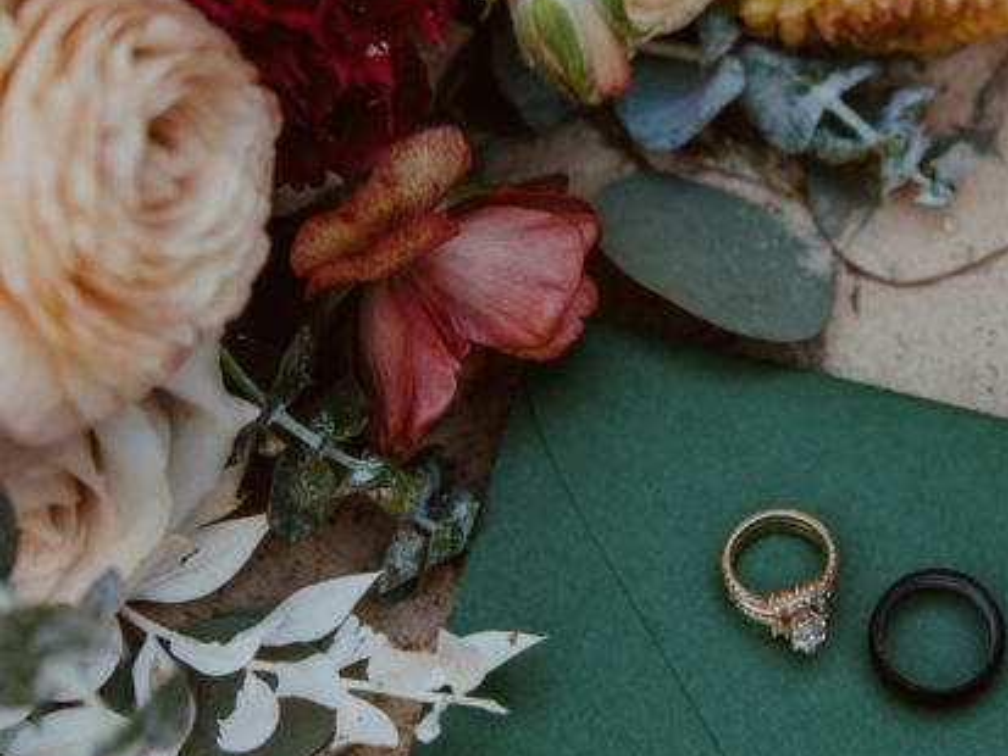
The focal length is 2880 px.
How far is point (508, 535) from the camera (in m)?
0.438
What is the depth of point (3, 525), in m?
0.375
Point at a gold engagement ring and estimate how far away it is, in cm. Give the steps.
Location: (796, 601)
Opposite edges: (762, 513), (806, 649)
Size in the image = √((806 - 762)² + (649 - 513)²) = 143 px
Actual size ≈ 2.1 cm
Distance from the camera = focal length · actual size / size in the image = 2880 · 2.1 / 143 = 42.3 cm
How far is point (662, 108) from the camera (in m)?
0.458
